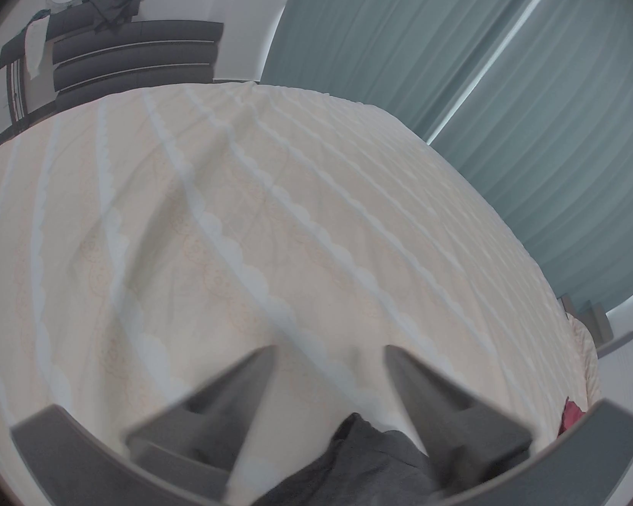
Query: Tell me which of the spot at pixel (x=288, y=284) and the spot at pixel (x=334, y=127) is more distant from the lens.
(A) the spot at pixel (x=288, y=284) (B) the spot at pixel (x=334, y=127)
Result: (B)
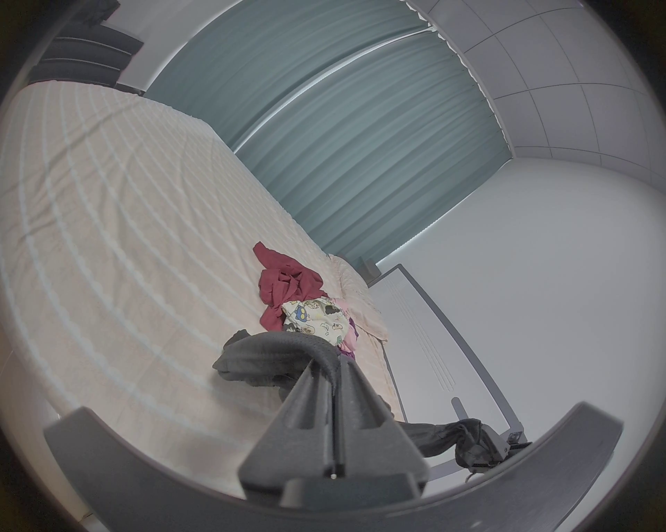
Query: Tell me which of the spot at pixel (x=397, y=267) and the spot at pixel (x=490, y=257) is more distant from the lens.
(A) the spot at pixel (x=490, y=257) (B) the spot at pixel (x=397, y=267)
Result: (B)
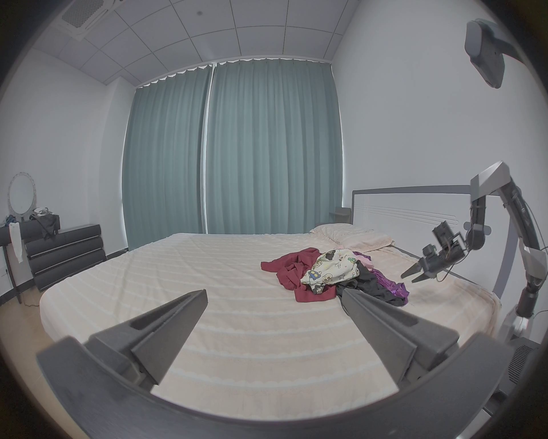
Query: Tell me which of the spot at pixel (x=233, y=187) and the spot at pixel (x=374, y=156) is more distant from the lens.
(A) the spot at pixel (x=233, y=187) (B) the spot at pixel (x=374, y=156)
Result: (A)
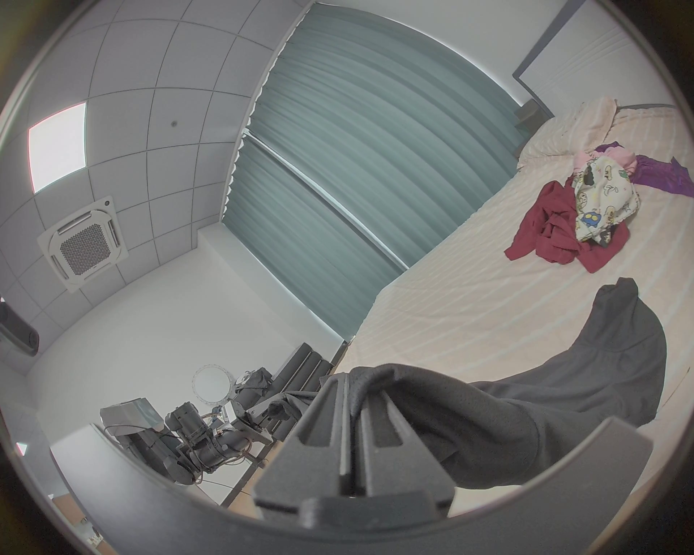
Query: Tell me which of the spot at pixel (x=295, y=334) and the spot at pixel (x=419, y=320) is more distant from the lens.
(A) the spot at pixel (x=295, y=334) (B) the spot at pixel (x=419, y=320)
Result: (A)
